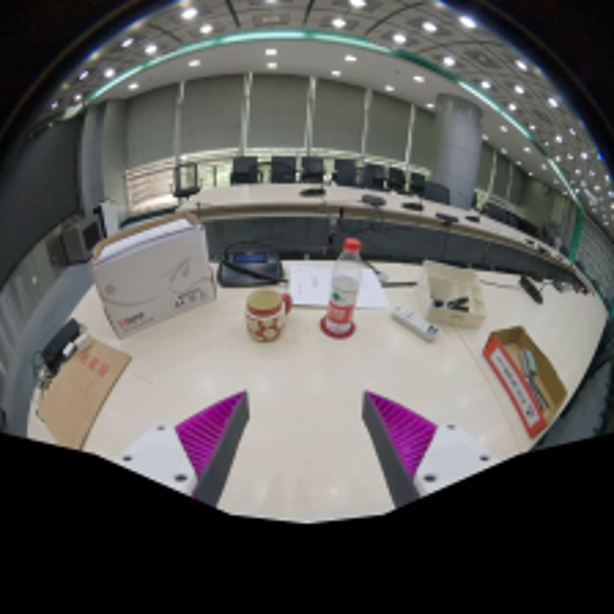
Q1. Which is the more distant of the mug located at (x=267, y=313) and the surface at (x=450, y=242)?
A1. The surface at (x=450, y=242) is the farther one.

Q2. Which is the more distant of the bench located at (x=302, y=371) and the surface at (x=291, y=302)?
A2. The surface at (x=291, y=302) is the farther one.

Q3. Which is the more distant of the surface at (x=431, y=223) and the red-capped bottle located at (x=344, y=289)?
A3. The surface at (x=431, y=223) is the farther one.

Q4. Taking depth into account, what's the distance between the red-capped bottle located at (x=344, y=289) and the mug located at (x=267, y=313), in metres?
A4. Around 0.168 metres.

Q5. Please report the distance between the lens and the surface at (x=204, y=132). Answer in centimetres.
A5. Maybe 351.2 centimetres.

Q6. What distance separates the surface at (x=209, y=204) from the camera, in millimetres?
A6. About 1599 millimetres.

